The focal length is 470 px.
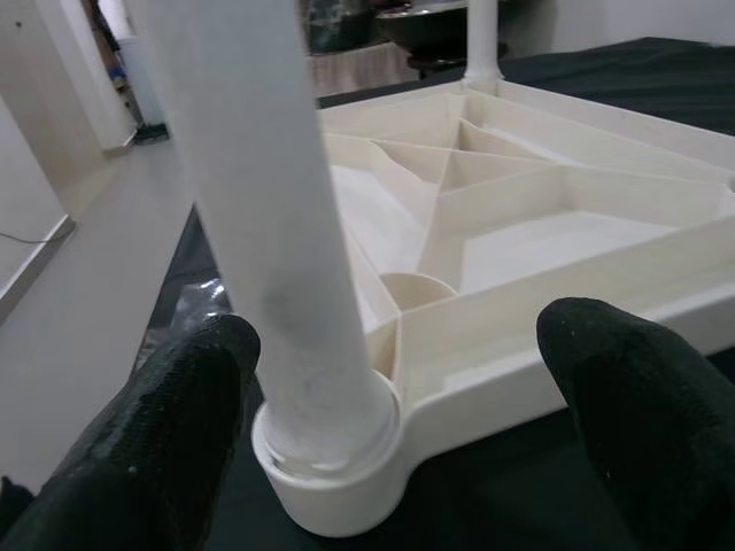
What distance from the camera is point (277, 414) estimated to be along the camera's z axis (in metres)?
0.155

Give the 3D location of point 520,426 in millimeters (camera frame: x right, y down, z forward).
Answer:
(61, 62, 190)

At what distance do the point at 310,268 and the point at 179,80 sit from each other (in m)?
0.054

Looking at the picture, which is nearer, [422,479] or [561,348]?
[561,348]

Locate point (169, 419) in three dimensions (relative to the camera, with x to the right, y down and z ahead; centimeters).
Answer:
(-2.8, 2.0, 6.6)

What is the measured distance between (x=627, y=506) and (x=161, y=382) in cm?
7.4

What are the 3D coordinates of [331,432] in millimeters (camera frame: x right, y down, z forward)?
(-13, 52, 154)

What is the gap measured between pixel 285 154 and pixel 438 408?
10.9 cm

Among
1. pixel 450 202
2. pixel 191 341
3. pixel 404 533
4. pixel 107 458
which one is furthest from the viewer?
pixel 450 202

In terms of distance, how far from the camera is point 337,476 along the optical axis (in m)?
0.153

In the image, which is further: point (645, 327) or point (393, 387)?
point (393, 387)

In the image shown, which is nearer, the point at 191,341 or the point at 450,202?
the point at 191,341

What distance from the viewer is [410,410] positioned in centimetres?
17.2

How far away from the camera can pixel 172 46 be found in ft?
0.334

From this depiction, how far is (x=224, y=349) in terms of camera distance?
8.3 cm

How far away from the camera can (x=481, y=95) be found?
518 mm

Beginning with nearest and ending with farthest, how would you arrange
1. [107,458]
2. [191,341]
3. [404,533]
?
1. [107,458]
2. [191,341]
3. [404,533]

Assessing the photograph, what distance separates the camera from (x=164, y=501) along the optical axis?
6.0 centimetres

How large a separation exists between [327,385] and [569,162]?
32.0 centimetres

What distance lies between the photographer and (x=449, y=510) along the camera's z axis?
0.168 metres

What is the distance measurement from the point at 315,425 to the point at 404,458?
42mm

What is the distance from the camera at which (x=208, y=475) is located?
0.071 meters
